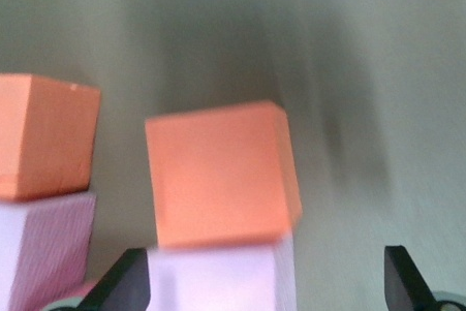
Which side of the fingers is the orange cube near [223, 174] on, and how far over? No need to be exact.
Left by 2 centimetres.
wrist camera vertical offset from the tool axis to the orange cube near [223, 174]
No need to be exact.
Up by 3 centimetres.
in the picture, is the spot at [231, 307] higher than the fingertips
No.
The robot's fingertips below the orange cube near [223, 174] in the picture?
Yes.
